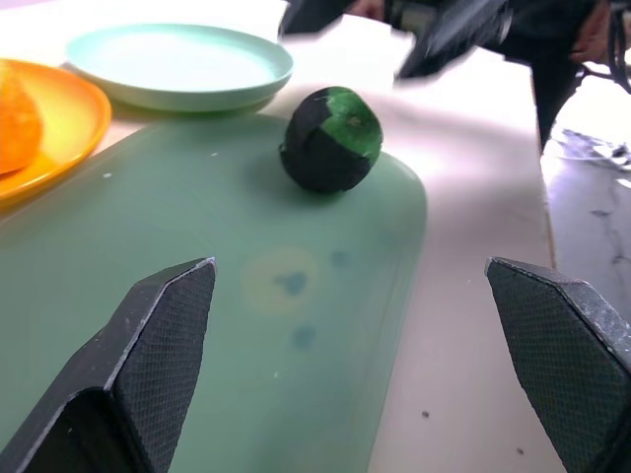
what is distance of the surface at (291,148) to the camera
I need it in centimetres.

22.8 cm

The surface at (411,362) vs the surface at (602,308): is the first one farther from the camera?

yes

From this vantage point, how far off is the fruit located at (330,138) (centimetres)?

21.4 cm

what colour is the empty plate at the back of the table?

it's a pale mint green.

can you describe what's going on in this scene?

a gripper is pointed at a light tabletop with a flat green mat on it, and a round dark and green object sits near the mat's far edge. behind it there's an empty pale plate, and an orange plate with something orange on it is off to the left. another dark, blurry gripper-like thing is reaching in at the top.

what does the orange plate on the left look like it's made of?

probably plastic

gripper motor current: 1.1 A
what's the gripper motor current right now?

1.1 A

